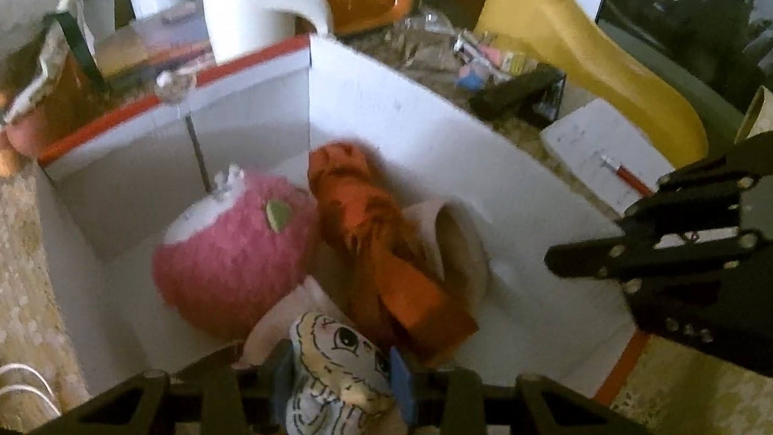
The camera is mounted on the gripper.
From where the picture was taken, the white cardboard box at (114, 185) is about 225 millimetres away.
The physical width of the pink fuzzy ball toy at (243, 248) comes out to 88 millimetres.
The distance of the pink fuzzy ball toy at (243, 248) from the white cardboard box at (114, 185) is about 122 millimetres.
